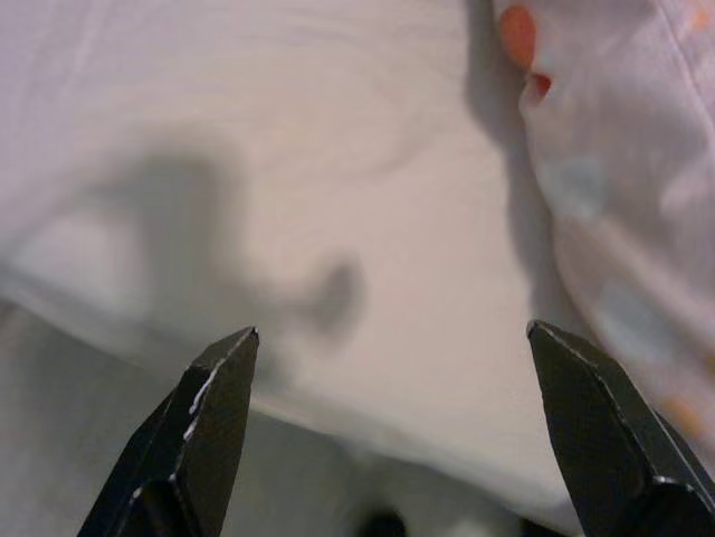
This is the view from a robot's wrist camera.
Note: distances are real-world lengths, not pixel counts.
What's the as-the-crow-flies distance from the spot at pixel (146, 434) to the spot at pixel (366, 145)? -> 20.8 cm.
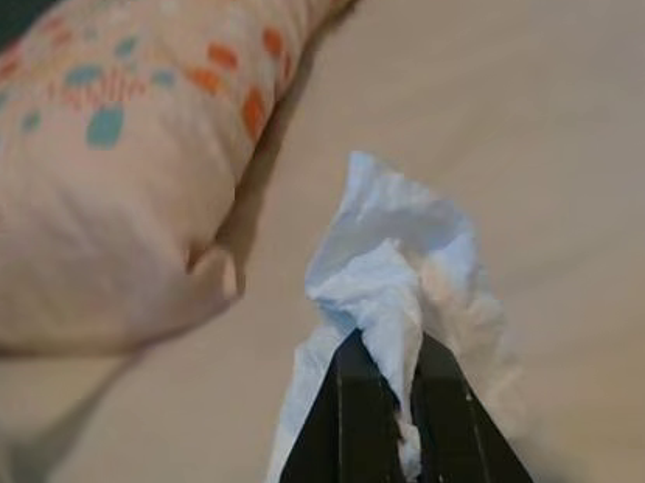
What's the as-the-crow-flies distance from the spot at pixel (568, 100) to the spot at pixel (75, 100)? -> 34.2 cm.
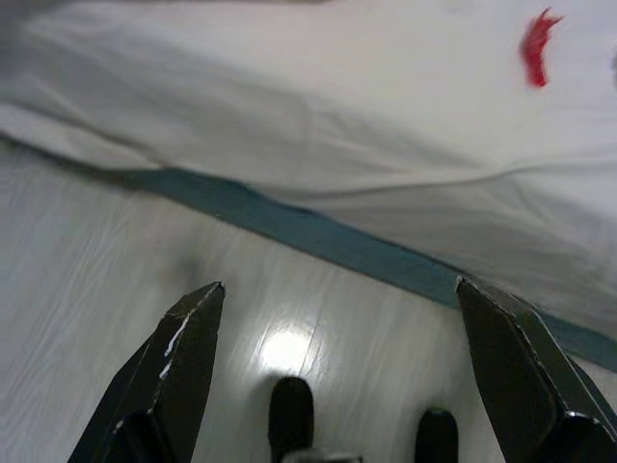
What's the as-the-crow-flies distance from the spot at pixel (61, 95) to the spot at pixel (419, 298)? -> 60.3 cm.
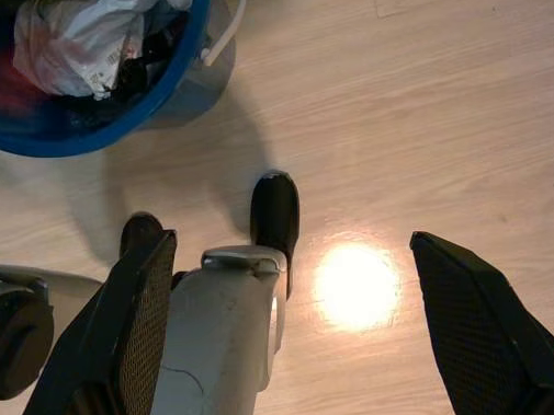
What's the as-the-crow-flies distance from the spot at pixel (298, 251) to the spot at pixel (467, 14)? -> 38.8 cm.
